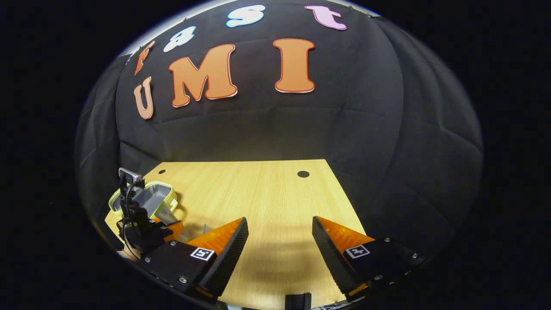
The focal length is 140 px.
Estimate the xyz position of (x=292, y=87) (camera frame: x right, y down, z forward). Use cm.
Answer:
(7.7, -36.4, 47.6)

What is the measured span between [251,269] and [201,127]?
0.680 metres

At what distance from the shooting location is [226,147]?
690mm

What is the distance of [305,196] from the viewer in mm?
476

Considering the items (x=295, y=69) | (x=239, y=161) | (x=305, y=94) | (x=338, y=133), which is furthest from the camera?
(x=239, y=161)

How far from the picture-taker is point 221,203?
465 millimetres

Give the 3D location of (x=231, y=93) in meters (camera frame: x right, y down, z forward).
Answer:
(-0.169, -0.348, 0.489)

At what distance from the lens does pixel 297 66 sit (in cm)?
40.7

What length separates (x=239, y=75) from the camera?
0.437 m

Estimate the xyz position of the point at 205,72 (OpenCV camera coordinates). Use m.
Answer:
(-0.280, -0.449, 0.409)

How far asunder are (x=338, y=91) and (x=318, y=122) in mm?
184

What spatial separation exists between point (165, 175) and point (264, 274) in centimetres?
75.8

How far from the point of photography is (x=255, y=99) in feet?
1.692

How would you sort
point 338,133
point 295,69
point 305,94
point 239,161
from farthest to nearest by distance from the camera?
1. point 239,161
2. point 338,133
3. point 305,94
4. point 295,69

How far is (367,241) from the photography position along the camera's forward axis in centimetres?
8.1

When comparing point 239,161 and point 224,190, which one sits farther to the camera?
point 239,161

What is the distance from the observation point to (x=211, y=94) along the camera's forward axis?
486 mm

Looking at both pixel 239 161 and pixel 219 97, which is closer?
pixel 219 97

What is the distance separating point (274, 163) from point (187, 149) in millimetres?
509

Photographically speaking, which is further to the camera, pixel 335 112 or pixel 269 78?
pixel 335 112

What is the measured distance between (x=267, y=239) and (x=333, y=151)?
559 mm

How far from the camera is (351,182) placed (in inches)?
30.07

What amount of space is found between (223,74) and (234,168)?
0.499 meters
